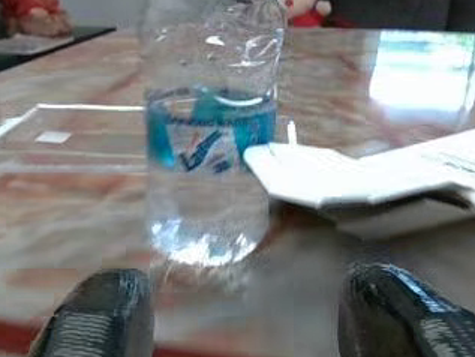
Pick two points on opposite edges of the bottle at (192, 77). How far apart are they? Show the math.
True size ≈ 5.5 cm
Endpoints: (144, 75), (274, 83)
Size in the image = √((274 − 144)² + (83 − 75)²) = 130 px
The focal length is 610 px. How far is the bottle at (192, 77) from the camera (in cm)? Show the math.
Depth = focal length × true size / size in the image = 610 × 5.5 / 130 = 25.8 cm
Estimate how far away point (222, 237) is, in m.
0.27
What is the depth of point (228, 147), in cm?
25.1
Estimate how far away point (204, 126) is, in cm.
24.7
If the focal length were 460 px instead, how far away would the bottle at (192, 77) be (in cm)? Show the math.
Depth = focal length × true size / size in the image = 460 × 5.5 / 130 = 19.5 cm
